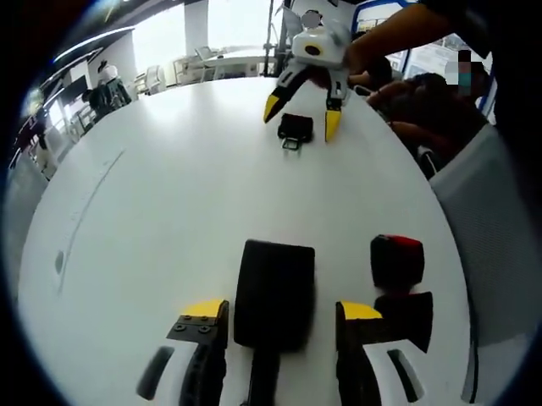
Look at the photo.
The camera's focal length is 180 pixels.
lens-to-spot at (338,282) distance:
5.5 inches
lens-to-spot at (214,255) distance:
5.7 inches
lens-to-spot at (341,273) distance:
5.7 inches
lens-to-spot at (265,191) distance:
7.4 inches
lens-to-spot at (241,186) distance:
7.4 inches
